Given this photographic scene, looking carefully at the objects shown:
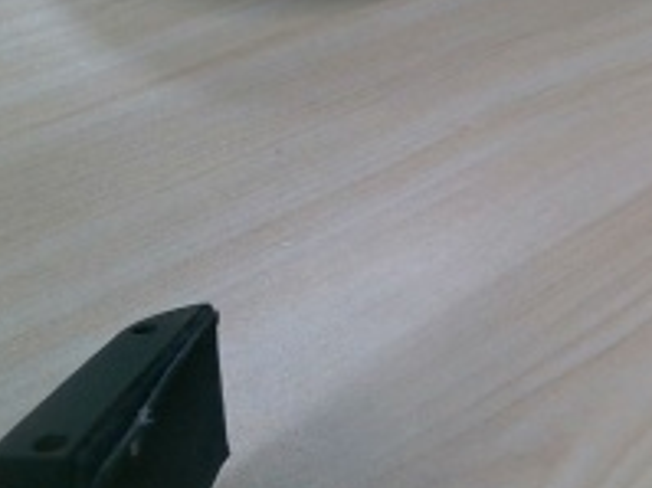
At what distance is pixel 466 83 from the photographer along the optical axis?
0.19 metres

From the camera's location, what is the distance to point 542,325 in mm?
156

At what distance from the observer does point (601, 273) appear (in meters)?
0.17

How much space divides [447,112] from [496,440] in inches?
3.38

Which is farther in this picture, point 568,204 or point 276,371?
point 568,204

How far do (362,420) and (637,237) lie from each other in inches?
3.39

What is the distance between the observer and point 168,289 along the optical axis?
15.0 centimetres

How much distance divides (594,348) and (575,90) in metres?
0.08

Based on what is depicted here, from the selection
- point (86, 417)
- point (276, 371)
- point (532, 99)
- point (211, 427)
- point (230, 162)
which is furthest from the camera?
point (532, 99)

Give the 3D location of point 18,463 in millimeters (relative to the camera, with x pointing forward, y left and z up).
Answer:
(66, 27, -20)

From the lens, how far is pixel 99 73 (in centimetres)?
17.6

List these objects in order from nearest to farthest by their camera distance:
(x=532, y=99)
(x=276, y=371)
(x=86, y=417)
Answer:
(x=86, y=417), (x=276, y=371), (x=532, y=99)

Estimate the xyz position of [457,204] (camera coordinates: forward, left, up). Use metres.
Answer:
(0.170, -0.032, 0.009)

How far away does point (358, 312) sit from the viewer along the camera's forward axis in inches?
6.00

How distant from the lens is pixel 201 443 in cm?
9.2

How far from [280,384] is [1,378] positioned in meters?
0.05

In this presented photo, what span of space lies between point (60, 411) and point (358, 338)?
83 mm

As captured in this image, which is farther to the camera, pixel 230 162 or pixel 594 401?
pixel 230 162

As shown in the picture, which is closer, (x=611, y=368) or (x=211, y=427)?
(x=211, y=427)

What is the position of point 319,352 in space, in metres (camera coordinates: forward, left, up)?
(0.147, 0.001, -0.022)

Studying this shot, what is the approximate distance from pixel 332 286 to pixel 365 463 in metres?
0.04

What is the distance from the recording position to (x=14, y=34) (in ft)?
0.58

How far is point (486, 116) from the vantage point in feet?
0.61
